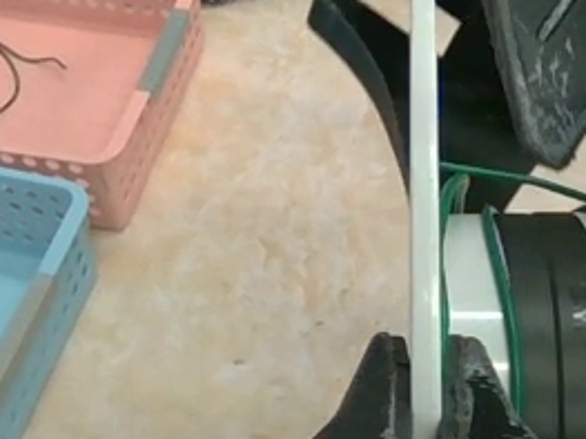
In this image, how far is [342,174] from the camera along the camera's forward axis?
2.286 feet

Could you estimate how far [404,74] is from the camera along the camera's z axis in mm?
338

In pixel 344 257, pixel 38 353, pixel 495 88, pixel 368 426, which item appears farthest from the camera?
pixel 344 257

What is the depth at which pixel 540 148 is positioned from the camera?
0.792 feet

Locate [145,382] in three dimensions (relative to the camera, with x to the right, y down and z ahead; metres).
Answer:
(-0.088, 0.100, 0.609)

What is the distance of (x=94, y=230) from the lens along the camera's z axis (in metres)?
0.683

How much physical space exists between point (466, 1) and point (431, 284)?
0.758 ft

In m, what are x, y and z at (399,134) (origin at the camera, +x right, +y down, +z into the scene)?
(0.037, -0.029, 0.329)

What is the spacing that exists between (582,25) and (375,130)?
0.464 m

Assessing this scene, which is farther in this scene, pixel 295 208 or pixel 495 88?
pixel 295 208

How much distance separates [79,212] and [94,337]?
0.092 meters

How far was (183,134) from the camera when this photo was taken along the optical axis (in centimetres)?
72.9

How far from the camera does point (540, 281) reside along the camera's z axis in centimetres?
16.8

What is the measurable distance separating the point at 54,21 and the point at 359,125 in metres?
0.265

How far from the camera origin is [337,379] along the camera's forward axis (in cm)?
59.9

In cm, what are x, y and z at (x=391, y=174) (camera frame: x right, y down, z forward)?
(7.2, -3.2, 69.3)

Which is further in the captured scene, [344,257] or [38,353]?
[344,257]

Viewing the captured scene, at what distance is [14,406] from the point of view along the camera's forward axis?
1.847 ft

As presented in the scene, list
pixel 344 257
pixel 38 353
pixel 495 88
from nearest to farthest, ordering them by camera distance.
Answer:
pixel 495 88 → pixel 38 353 → pixel 344 257

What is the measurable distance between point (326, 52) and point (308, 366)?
10.97 inches

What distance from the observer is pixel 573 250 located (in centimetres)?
17.2

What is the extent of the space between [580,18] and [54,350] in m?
0.436
